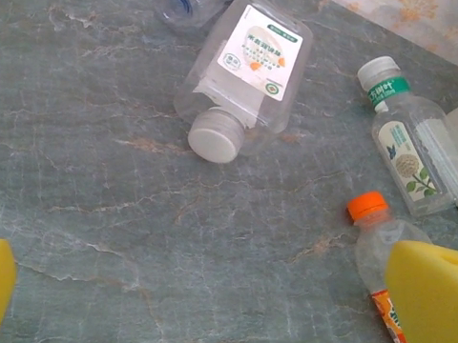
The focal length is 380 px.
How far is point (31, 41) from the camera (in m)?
0.297
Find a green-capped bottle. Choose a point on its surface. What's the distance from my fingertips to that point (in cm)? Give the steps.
Where the fingertips would meet: at (199, 258), depth ≈ 9.4 cm
Green-capped bottle: at (414, 137), depth ≈ 34.8 cm
Forward = object depth - fingertip depth = 34.8 - 9.4 = 25.4 cm
Right of the fingertips ≈ 20.4 cm
Down from the fingertips ≈ -1.8 cm
Distance = sqrt(forward^2 + right^2 + down^2) = sqrt(25.4^2 + 20.4^2 + (-1.8)^2) = 32.6 cm
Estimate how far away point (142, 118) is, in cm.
30.1
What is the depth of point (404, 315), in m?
0.087
